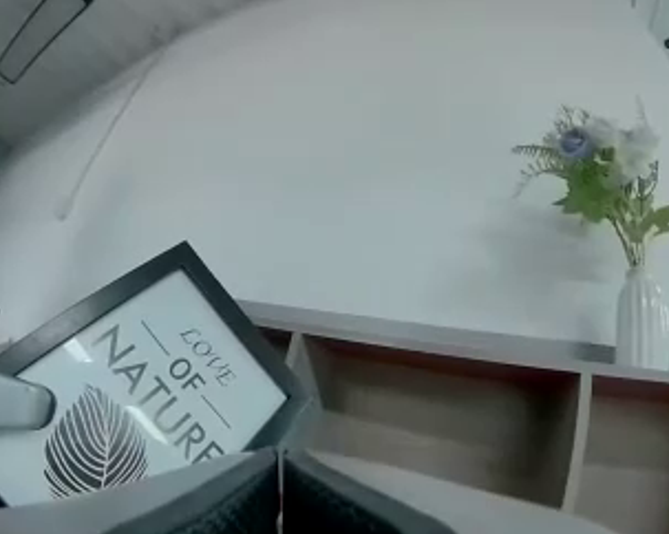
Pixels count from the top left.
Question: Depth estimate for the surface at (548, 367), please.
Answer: About 30.5 centimetres.

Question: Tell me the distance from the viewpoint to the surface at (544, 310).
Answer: Approximately 45.8 centimetres.

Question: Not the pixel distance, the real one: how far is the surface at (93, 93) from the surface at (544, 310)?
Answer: Roughly 279.8 centimetres.

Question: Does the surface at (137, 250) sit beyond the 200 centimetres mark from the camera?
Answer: No.

